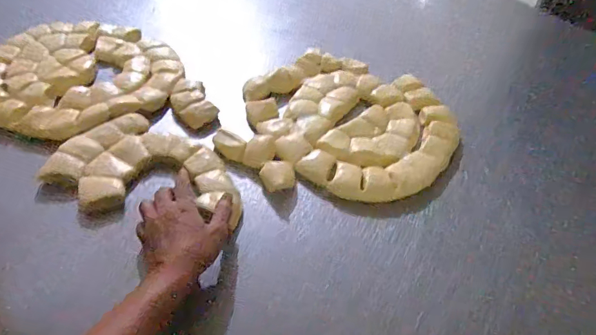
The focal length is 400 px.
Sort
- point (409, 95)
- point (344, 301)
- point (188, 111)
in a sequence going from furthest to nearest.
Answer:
point (409, 95) > point (188, 111) > point (344, 301)

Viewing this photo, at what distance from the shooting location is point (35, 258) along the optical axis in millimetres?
476

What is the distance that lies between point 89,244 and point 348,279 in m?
0.32

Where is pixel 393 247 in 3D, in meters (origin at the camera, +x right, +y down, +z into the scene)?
(0.120, 0.100, 0.500)

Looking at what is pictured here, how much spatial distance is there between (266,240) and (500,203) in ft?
1.07

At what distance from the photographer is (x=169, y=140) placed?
0.57 m

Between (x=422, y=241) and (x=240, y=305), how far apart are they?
23.7 centimetres

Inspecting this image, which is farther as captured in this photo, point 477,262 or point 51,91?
point 51,91

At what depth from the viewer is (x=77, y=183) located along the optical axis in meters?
0.51

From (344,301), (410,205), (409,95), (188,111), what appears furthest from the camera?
(409,95)

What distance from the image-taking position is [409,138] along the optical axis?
60.8 cm

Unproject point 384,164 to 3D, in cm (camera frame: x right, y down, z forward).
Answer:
(12.2, -0.4, 56.7)

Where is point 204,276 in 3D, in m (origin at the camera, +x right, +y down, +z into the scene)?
(-0.095, 0.111, 0.404)

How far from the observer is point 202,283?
0.40 metres

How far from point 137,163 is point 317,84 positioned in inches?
12.42

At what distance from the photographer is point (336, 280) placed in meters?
0.47

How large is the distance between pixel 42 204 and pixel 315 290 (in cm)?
35.9

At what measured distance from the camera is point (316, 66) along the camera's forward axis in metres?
0.71

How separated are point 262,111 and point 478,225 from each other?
0.35 m

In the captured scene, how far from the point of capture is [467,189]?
1.865 feet

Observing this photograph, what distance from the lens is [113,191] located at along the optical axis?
0.52 metres

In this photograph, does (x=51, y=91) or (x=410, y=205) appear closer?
(x=410, y=205)

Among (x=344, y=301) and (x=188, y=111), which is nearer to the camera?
(x=344, y=301)
